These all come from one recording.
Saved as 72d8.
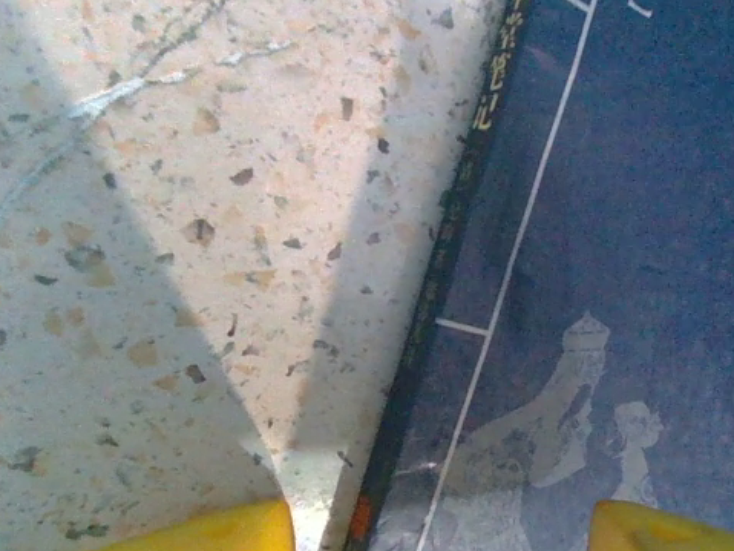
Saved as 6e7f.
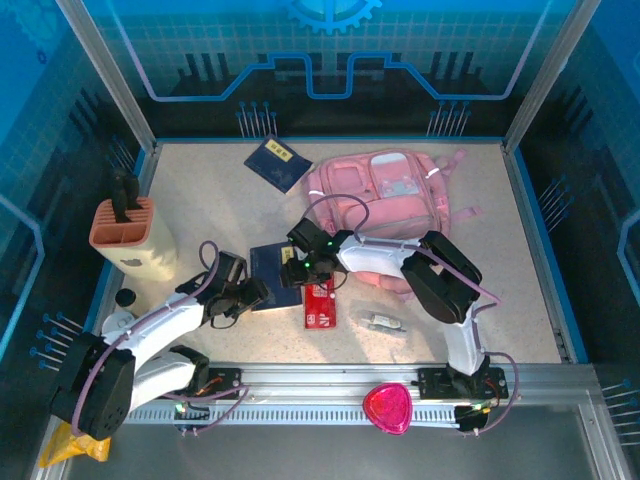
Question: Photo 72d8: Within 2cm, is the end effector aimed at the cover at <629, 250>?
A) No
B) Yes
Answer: A) No

